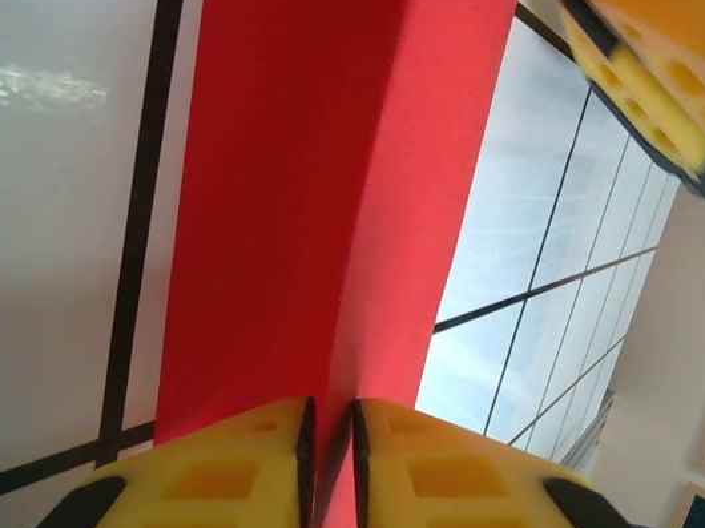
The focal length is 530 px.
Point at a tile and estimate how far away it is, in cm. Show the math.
Location: (540, 89)
Opposite edges: (486, 303), (551, 49)
Size in pixels = √((551 − 486)² + (303 − 49)²) = 262 px
True size ≈ 9.4 cm
Distance = focal length × true size ÷ size in pixels = 530 × 9.4 ÷ 262 = 19.0 cm
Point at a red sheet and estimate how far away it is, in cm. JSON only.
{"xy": [354, 27], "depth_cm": 7.0}
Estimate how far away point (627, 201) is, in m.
0.350
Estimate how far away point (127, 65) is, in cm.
7.0
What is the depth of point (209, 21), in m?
0.077
